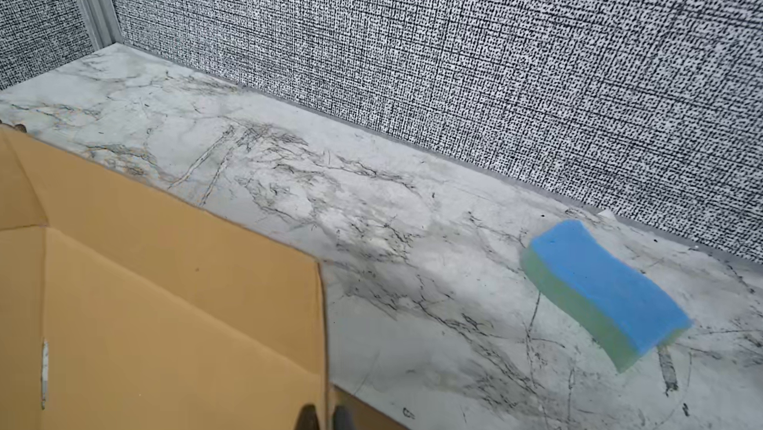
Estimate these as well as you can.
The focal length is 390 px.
Would taping a card over the left half of the image leave the box at pixel (61, 347) mostly uncovered?
no
Which half of the photo would a careless crop have to discard to lose the sponge, right or left?
right
